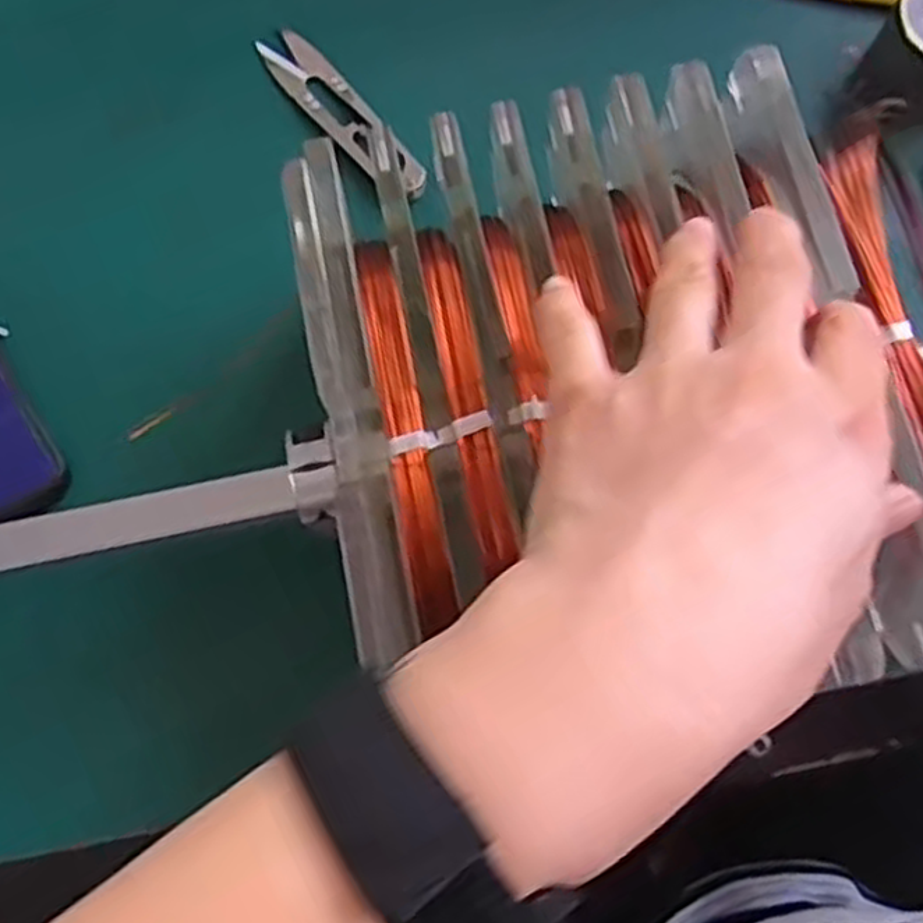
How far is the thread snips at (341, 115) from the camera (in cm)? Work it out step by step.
Endpoints: (279, 32), (423, 193)
Actual size ~ 9.4 cm
Size in the image = sqrt((423 - 279)**2 + (193 - 32)**2) = 216 px
Focal length ~ 980 px
Distance from the camera = focal length * actual size / size in the image = 980 * 9.4 / 216 = 42.6 cm
